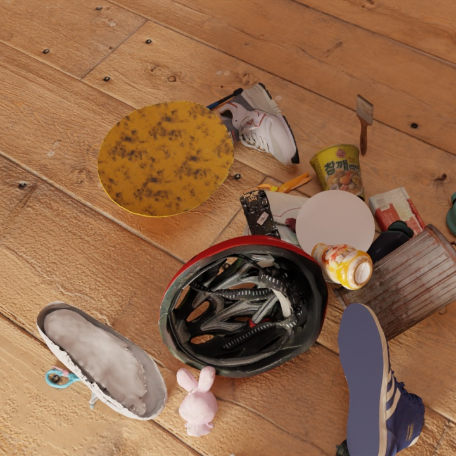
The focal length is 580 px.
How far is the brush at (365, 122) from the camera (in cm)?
115.3
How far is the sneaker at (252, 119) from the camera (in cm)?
119.7
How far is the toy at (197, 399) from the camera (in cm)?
90.9
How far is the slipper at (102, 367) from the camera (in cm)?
92.8
